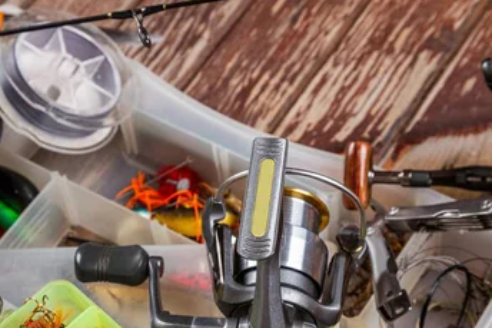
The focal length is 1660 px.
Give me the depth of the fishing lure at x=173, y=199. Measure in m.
0.995 metres
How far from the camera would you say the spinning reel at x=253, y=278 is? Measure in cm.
85.6 centimetres
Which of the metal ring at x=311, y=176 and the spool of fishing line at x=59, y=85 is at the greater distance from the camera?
The spool of fishing line
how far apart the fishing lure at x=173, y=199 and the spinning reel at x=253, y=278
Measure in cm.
15.2 centimetres
